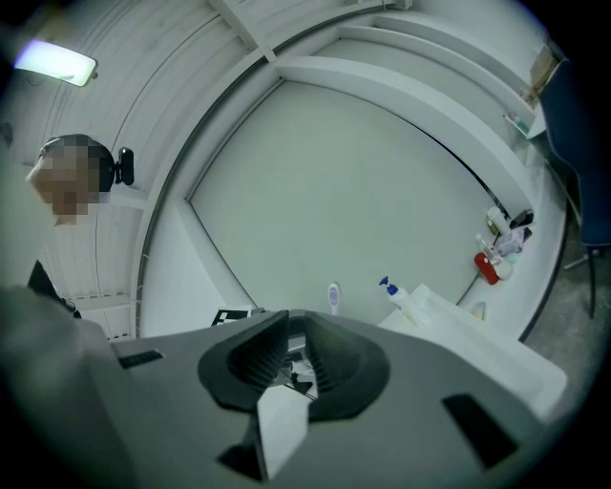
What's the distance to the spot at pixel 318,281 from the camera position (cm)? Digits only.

74.2

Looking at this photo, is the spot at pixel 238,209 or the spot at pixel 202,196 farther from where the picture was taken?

spot at pixel 202,196

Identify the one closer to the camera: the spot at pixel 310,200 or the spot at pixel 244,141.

spot at pixel 310,200

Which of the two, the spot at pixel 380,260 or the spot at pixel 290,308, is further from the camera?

spot at pixel 290,308

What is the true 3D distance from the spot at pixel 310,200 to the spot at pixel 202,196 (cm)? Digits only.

103.9

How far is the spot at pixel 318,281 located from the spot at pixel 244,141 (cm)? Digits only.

120.3

